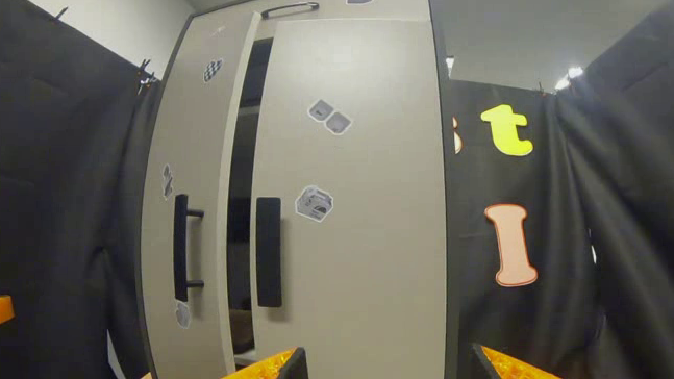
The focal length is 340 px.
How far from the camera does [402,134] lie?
16.91 inches

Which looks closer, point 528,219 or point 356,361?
point 356,361

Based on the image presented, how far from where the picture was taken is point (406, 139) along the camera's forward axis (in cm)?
42.8

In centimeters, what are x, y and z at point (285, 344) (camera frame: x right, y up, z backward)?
(-7.0, -21.7, -37.6)

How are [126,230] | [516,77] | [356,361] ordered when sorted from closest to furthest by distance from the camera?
[356,361] → [126,230] → [516,77]

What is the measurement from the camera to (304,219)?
407 mm

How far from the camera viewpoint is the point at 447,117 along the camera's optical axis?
0.436 m

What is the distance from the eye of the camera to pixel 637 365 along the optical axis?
529mm

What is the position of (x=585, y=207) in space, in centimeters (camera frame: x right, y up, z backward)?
(88.4, -6.0, -95.4)

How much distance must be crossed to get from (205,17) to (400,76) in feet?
1.624

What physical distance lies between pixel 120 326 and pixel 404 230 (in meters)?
1.308

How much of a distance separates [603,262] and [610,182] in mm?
314

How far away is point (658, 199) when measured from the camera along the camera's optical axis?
2.038 feet

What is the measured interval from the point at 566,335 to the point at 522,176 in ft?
2.224

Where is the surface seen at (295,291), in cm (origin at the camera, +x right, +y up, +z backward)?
(-5.4, -13.9, -39.0)

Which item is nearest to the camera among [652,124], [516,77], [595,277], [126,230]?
[652,124]

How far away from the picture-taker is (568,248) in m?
0.937

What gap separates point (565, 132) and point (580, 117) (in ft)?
0.363

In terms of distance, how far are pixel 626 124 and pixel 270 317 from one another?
1196 mm

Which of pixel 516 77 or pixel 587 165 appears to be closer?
pixel 587 165

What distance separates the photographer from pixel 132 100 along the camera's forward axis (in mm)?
1424

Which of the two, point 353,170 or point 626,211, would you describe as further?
point 626,211

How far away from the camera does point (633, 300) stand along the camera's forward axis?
0.634m
